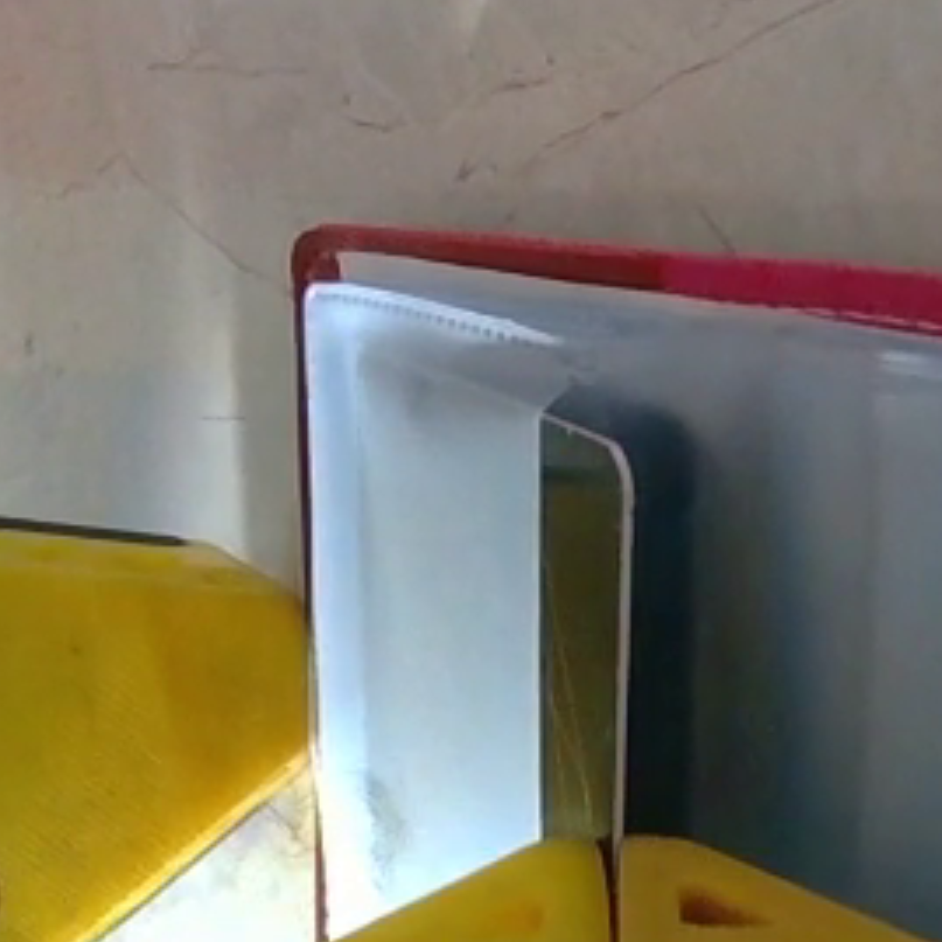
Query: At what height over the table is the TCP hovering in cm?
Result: 2.0 cm
